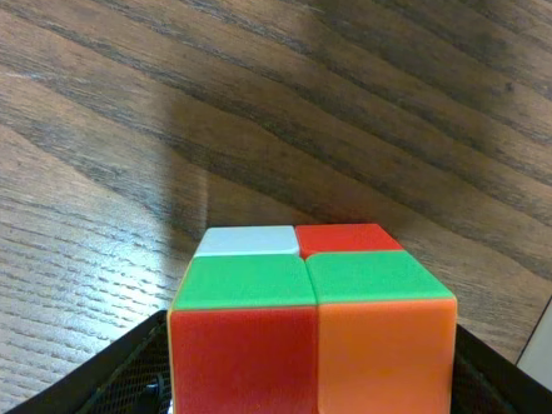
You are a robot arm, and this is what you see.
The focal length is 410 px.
teleop check: sideways distance from claw to the colour cube, in centimeters? Count right as positive.
0.5
teleop check: sideways distance from claw to the coloured block at 362,237, in centimeters? Count right as positive.
1.9
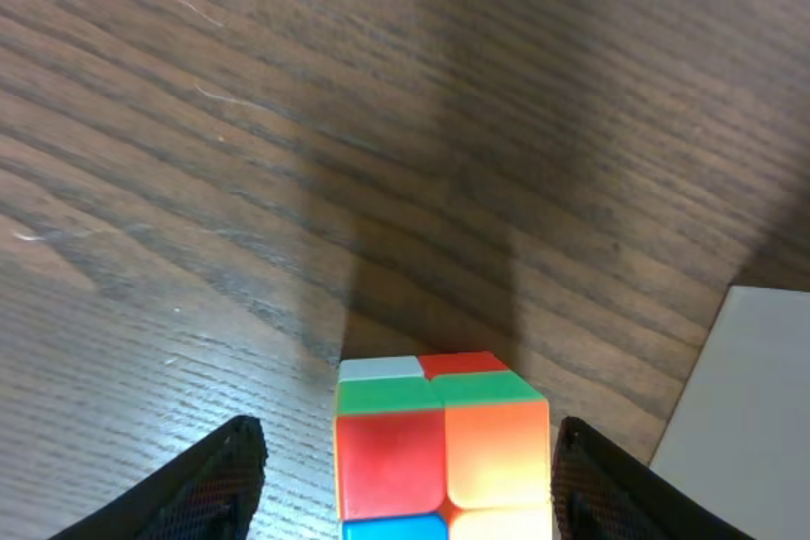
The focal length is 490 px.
teleop check: sideways distance from claw to the colour cube, in centimeters? Positive means right.
1.0
teleop check: sideways distance from claw to the coloured block at 392,473, in centimeters? Positive means right.
-0.1
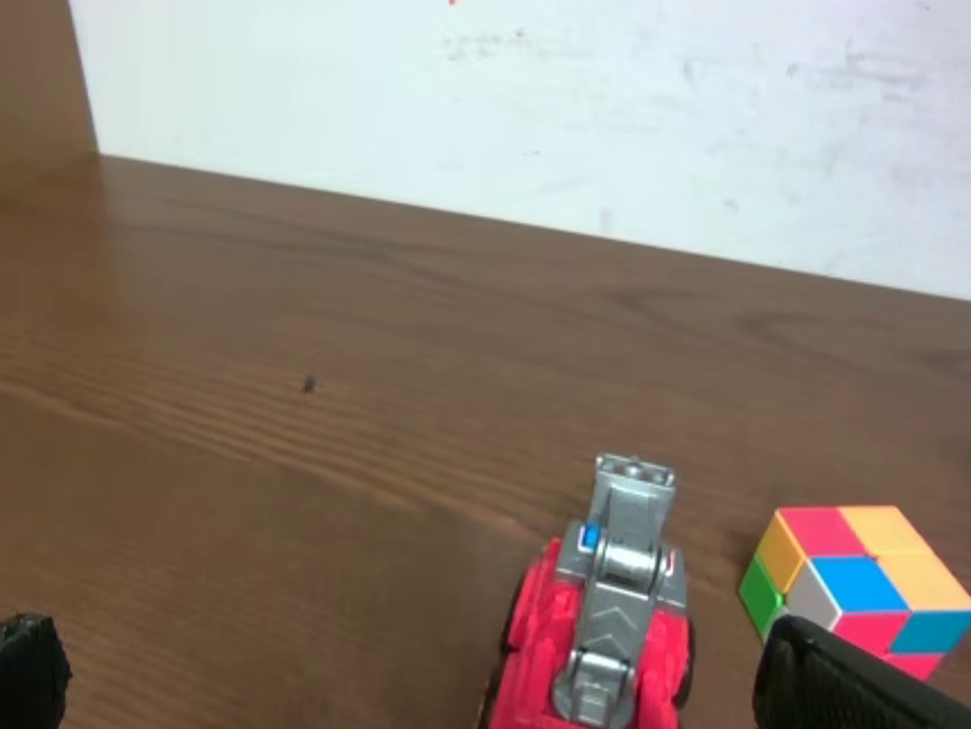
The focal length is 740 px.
teleop check: sideways distance from claw to the colour cube, in centimeters? Positive means right.
15.5
teleop check: sideways distance from claw to the red toy truck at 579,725, in centimeters? Positive means right.
5.2
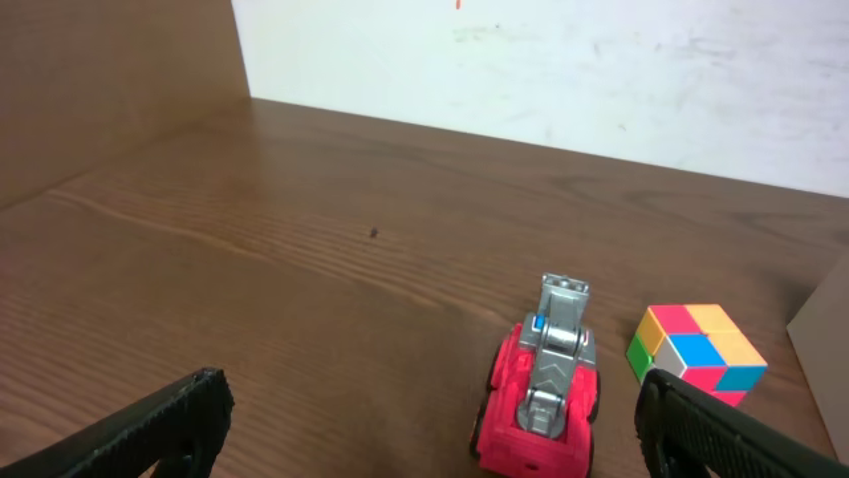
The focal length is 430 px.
teleop check: sideways distance from claw to the red toy truck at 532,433, in centimeters? Use signs: + is right.
5.2
teleop check: sideways distance from claw to the coloured block at 677,320, in centimeters? Positive means right.
15.7
